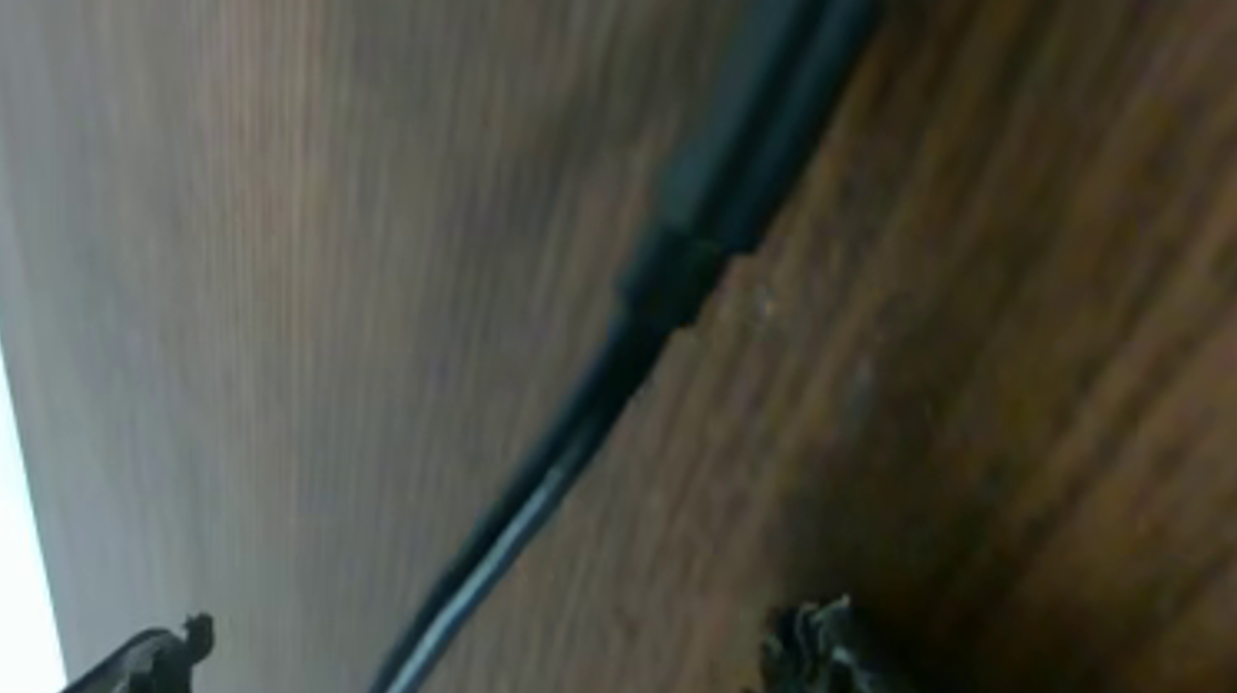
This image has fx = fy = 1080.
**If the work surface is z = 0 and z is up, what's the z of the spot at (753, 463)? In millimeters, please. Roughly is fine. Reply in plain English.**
Measured up from the work surface, the spot at (753, 463) is at 0mm.

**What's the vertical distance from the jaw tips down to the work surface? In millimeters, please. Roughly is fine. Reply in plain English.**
The fingertips are 26mm off the work surface.

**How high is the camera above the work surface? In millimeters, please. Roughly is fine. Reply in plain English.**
The camera is 69mm above the work surface.

